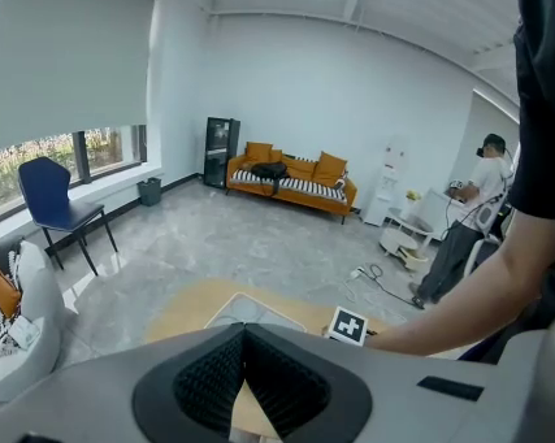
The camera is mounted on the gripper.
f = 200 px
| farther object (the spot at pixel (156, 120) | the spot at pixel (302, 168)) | spot at pixel (302, 168) |
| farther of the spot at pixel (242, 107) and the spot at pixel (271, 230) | spot at pixel (242, 107) |
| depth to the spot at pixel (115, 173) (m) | 1.87 |
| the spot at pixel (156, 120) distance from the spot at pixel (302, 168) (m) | 2.20 |
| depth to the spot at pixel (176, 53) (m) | 1.93 |
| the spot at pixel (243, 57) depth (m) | 2.59 |
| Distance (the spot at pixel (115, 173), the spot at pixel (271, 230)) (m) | 2.05 |
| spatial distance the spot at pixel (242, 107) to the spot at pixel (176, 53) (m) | 1.29 |
